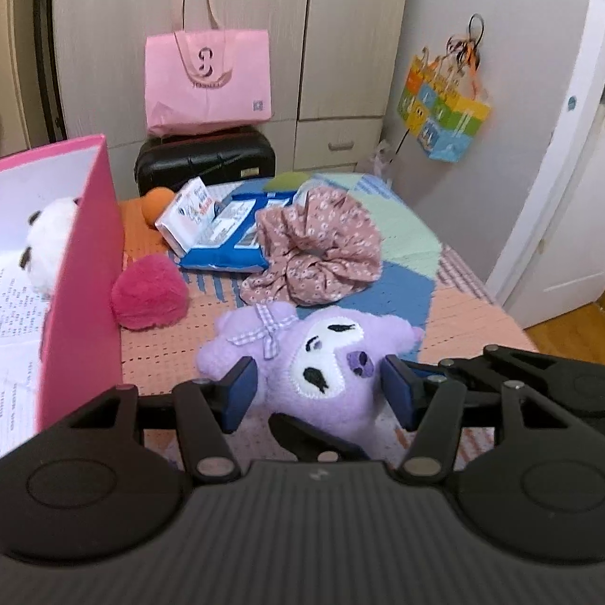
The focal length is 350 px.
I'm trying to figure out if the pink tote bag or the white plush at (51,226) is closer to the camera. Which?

white plush

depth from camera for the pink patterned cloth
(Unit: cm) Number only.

27.0

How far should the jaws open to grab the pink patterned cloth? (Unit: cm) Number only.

9.6

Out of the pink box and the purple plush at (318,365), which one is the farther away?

pink box

